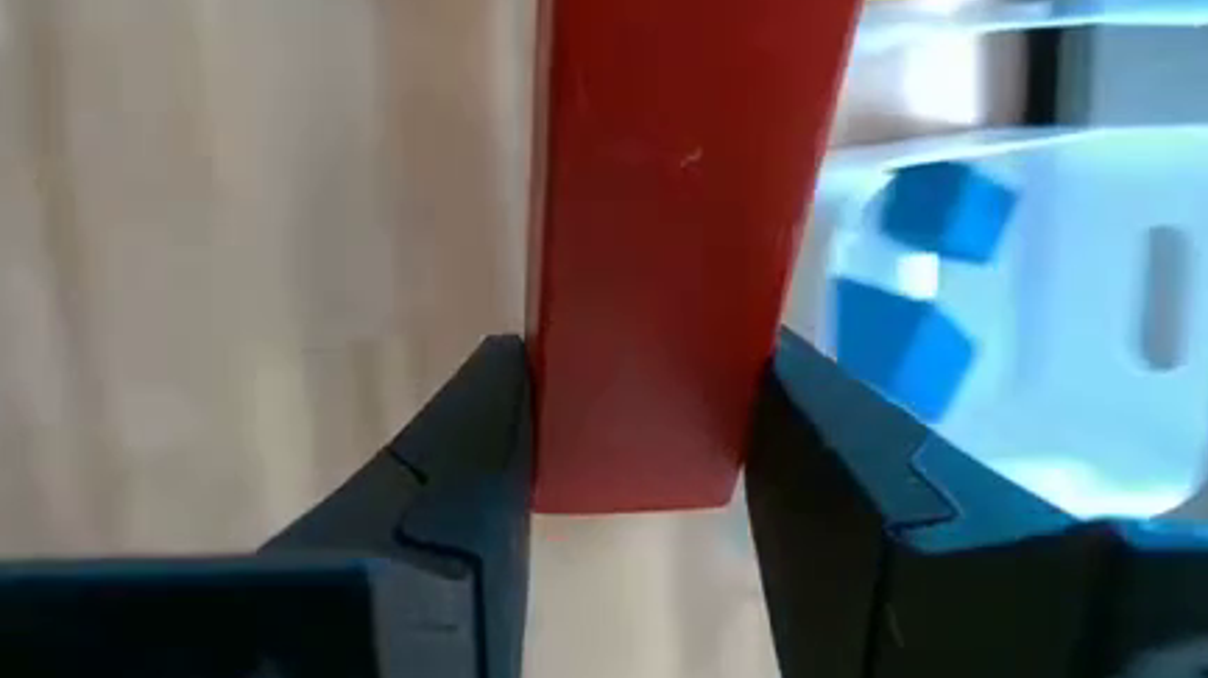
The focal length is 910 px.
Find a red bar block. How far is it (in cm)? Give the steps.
Pixel: (693, 129)
Edges: (538, 156), (816, 167)
Size in pixels = sqrt((816 - 538)^2 + (167 - 156)^2) = 278 px
Physical size: about 2.5 cm
Depth = focal length * physical size / size in pixels = 910 * 2.5 / 278 = 8.2 cm
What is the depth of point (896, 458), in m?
0.07
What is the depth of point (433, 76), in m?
0.26
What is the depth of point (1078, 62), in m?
0.36
